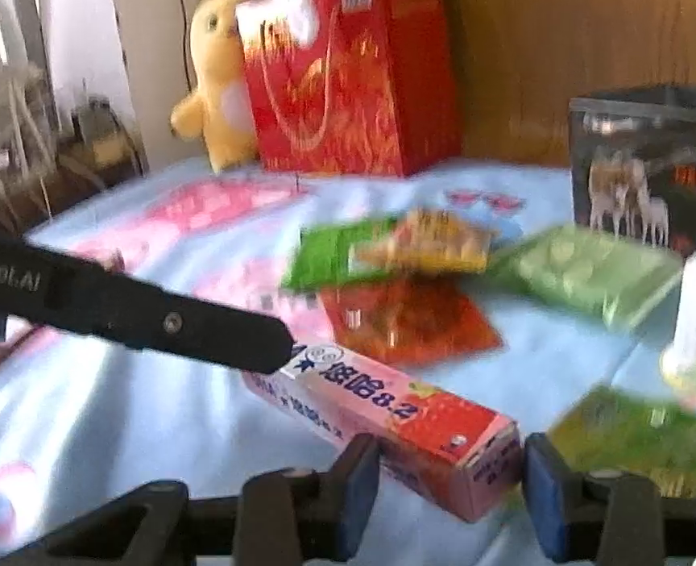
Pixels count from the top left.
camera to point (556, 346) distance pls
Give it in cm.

23.8

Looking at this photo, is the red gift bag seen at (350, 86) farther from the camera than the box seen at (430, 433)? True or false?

true

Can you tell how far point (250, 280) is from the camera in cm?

37.5

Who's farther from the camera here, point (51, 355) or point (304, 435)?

point (51, 355)

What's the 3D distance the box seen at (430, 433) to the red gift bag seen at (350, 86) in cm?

46.0

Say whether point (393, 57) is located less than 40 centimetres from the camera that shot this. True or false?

false

